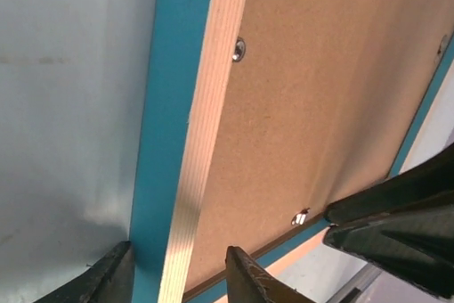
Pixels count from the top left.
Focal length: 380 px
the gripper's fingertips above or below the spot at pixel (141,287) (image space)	Above.
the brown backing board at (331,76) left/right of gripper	Right.
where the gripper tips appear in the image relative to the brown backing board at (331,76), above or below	Below.
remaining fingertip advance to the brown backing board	10.5 cm.
